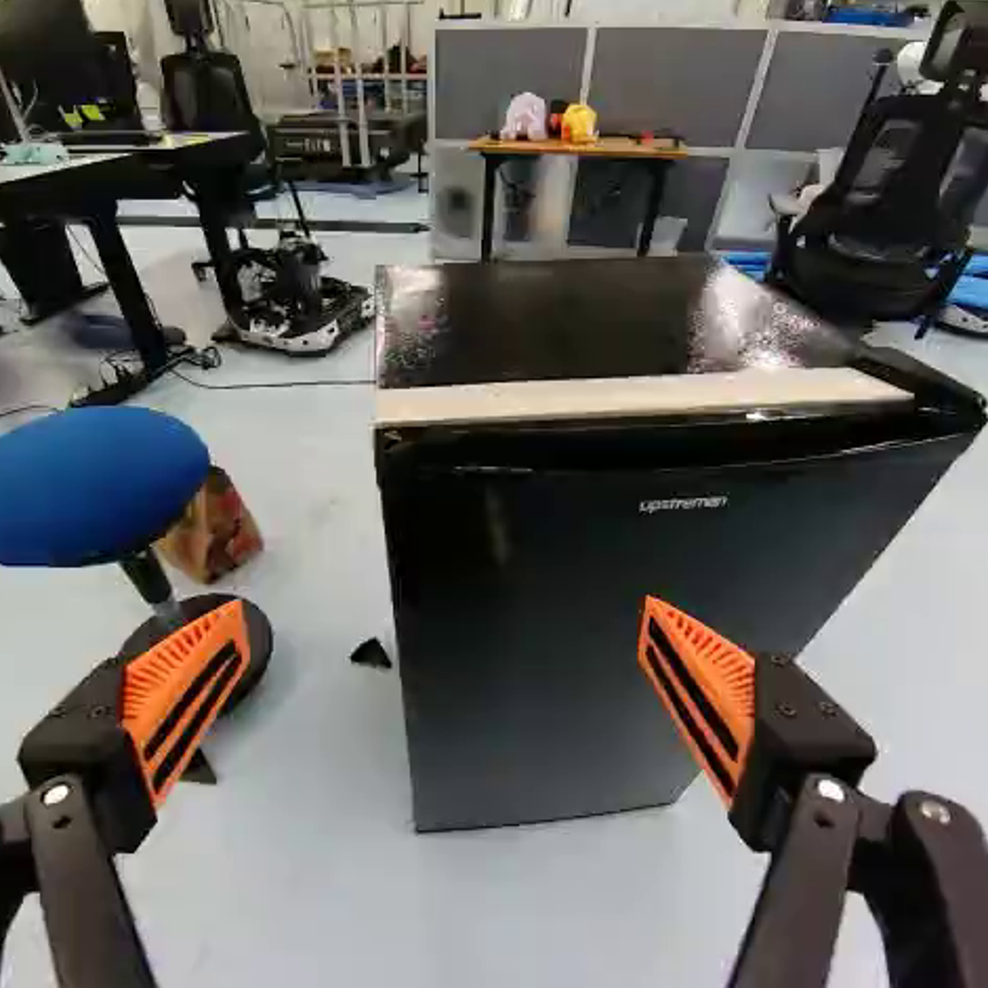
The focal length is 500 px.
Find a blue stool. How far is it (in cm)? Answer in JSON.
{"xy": [80, 488], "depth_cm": 60.9}
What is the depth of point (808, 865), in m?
0.090
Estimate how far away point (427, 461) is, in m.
0.345
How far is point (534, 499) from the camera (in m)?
0.368
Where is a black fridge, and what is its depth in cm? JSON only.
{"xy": [608, 629], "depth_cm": 48.6}
